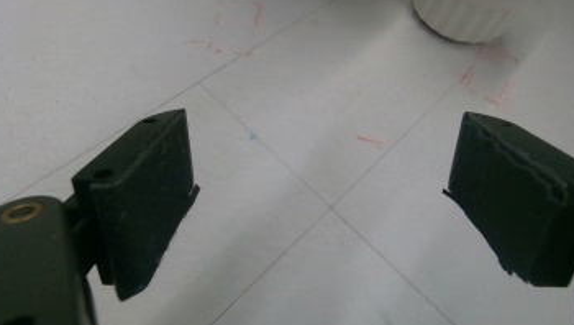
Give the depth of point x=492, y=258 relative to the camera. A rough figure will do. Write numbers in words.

fifteen centimetres

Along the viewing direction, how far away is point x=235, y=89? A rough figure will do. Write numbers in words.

eighteen centimetres

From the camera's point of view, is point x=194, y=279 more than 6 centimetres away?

yes

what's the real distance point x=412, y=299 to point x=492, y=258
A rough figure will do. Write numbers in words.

four centimetres

